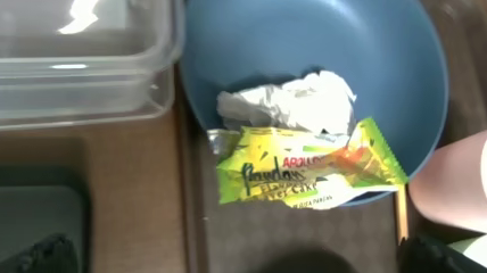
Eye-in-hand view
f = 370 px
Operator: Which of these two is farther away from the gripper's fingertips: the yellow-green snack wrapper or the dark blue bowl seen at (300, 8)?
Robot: the dark blue bowl
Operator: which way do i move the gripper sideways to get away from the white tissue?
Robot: left
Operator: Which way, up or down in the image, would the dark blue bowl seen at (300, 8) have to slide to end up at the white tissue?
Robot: down
